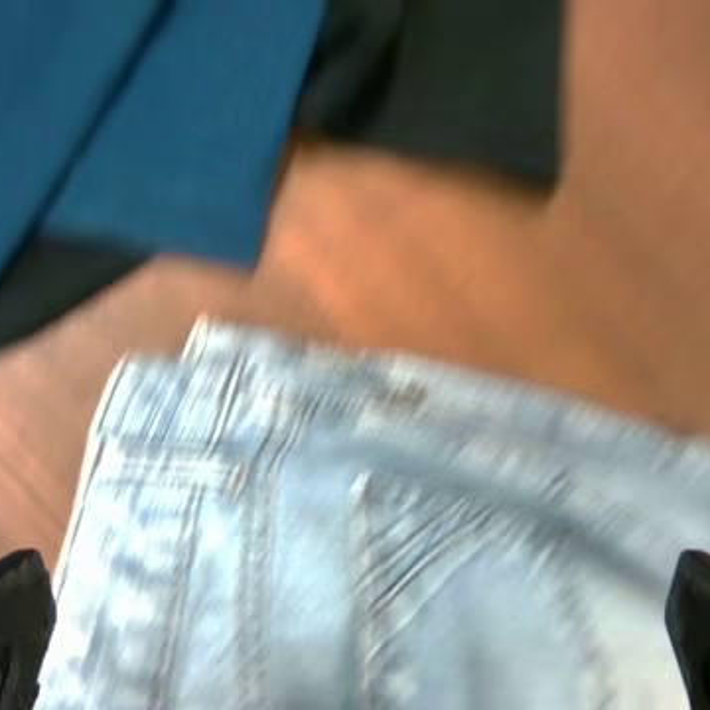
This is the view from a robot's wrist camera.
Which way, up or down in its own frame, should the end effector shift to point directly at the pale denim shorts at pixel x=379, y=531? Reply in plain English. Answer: Move the gripper down.
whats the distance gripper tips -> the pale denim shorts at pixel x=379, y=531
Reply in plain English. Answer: I estimate 7.1 inches.
